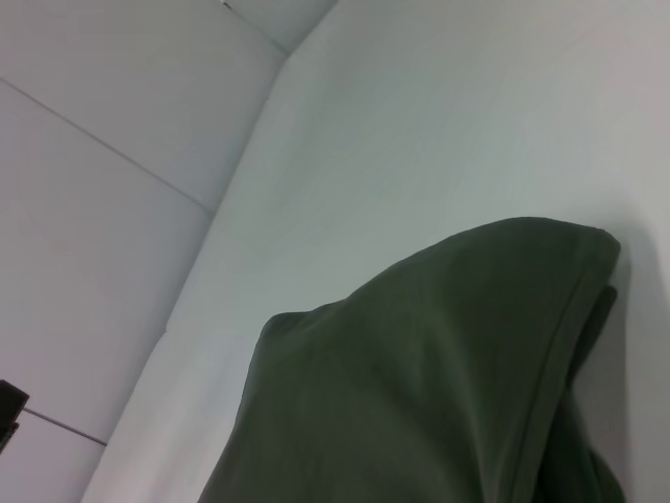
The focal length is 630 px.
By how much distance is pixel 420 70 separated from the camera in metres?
0.568

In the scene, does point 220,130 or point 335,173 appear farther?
point 220,130

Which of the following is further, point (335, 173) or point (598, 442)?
point (335, 173)

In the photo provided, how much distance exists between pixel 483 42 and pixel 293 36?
733 mm

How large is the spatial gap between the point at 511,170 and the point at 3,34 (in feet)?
2.696

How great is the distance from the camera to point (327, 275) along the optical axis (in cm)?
49.7

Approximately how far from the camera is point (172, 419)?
63.6 cm

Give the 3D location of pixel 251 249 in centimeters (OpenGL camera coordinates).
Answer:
(-10.2, 0.5, -72.5)

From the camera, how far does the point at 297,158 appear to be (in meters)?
0.765

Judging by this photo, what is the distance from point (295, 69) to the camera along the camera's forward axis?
42.49 inches

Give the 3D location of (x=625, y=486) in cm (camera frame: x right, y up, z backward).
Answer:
(9.0, -7.3, -20.3)

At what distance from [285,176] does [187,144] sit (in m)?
0.322

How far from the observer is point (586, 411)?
23.0 centimetres

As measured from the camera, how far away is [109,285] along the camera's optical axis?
0.879 metres

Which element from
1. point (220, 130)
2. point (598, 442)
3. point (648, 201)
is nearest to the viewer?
point (598, 442)

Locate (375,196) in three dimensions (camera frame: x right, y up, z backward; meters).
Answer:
(0.027, 0.046, -0.501)

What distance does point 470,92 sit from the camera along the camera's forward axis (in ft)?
1.499

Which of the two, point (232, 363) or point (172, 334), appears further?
point (172, 334)

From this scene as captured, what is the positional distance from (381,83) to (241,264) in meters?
0.255

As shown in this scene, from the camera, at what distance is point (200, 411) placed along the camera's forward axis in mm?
578

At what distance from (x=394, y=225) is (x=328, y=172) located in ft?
0.688

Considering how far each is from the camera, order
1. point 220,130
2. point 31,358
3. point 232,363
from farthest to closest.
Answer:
point 220,130 → point 31,358 → point 232,363

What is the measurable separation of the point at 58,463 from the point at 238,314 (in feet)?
1.100
